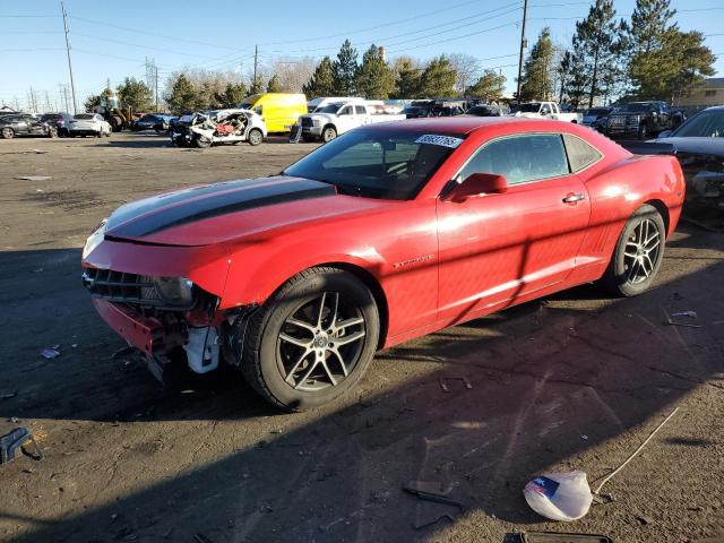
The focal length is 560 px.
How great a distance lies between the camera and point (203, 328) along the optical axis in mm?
2744

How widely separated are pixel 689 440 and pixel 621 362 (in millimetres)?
910

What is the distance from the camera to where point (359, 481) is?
8.25 feet

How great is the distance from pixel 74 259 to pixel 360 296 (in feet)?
14.4

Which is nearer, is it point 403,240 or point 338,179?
point 403,240

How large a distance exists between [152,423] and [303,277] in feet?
3.73

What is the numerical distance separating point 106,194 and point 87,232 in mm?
3806

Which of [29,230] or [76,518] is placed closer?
[76,518]

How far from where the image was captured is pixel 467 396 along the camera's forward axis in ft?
10.7

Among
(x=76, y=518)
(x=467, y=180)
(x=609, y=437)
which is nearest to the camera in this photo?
(x=76, y=518)

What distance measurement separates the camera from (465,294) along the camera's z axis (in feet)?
11.8

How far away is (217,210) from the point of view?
3215 millimetres

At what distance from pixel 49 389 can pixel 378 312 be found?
6.56 ft

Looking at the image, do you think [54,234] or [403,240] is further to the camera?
[54,234]

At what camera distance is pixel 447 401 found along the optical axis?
10.5 ft

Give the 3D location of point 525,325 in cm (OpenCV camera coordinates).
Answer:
(127, 42, 431)

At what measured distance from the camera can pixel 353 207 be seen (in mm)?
3246

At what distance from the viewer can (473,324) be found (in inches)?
171

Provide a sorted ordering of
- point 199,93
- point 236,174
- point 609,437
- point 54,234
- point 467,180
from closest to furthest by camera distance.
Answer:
point 609,437 → point 467,180 → point 54,234 → point 236,174 → point 199,93

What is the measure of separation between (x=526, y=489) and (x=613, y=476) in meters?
0.44

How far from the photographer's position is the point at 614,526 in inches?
88.3

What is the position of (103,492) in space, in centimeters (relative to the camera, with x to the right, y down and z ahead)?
(-114, 97, 244)

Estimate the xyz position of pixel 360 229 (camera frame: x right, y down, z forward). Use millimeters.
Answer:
(-9, -234, 3066)
